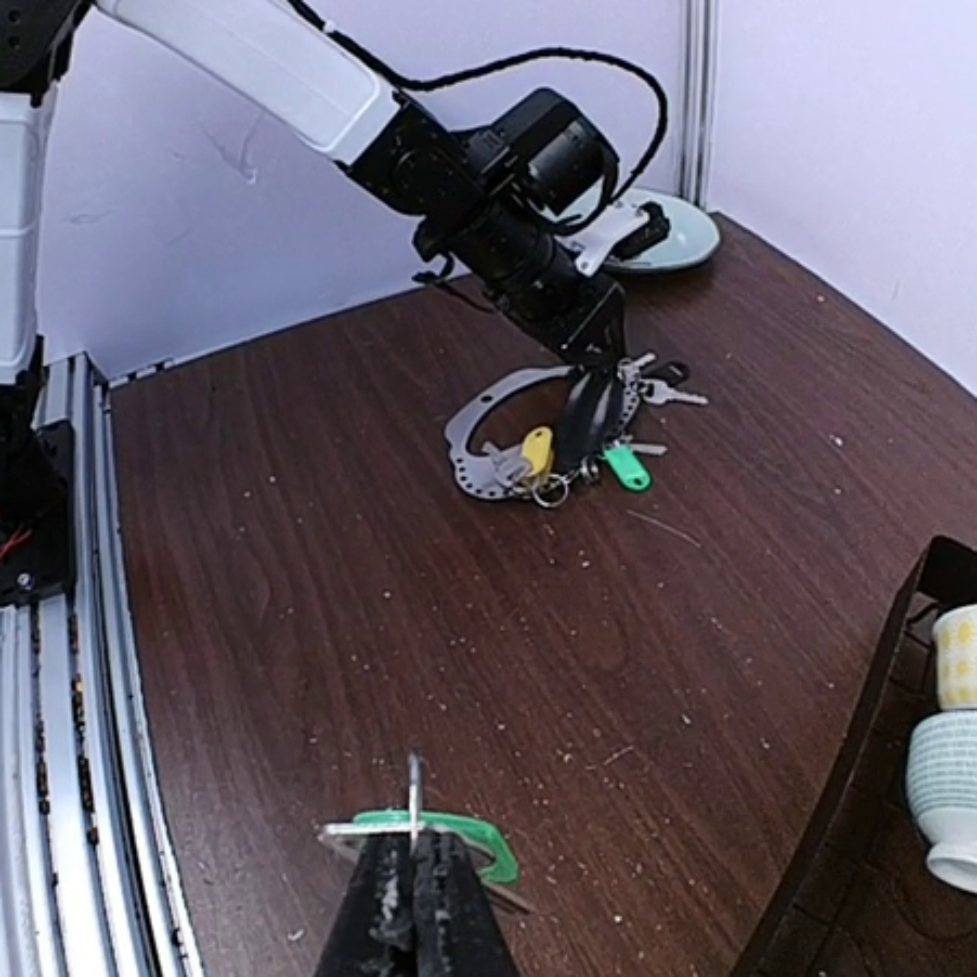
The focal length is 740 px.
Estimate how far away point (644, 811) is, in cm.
33.5
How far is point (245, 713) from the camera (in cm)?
40.4
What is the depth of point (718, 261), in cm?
69.8
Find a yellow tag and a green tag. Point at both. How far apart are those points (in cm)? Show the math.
Yellow tag: at (536, 451), depth ≈ 50.8 cm
Green tag: at (622, 462), depth ≈ 50.4 cm
Offset in the image plane ≈ 6.3 cm
Depth offset = 50.8 − 50.4 = 0.4 cm
Distance = √(offset in the image plane² + depth offset²) = √(6.3² + 0.4²) = 6.3 cm
